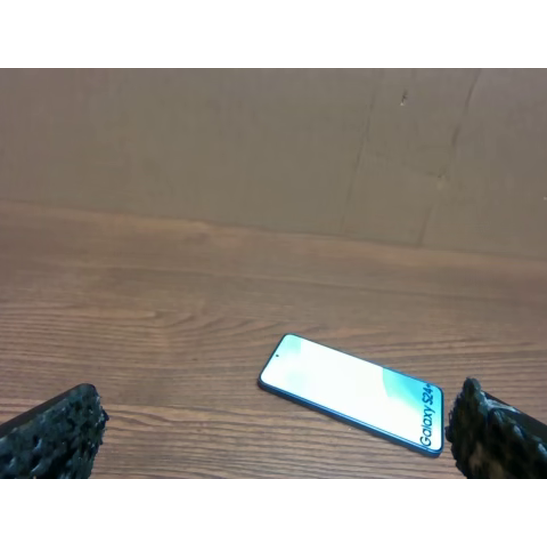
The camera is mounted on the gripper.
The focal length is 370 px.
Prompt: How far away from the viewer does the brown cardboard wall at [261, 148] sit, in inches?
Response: 22.4 inches

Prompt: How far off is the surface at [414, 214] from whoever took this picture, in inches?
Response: 24.8 inches

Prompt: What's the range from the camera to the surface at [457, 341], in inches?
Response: 16.6 inches

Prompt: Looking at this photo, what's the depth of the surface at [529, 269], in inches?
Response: 24.8 inches

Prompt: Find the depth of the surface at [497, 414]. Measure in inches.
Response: 3.1 inches

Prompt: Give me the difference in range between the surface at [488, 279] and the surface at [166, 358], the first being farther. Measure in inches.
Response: 9.0 inches

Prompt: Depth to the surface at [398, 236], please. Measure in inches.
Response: 25.5 inches

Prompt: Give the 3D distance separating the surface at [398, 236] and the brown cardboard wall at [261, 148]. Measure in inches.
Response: 11.1 inches

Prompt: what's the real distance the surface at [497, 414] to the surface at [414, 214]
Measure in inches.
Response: 23.6 inches

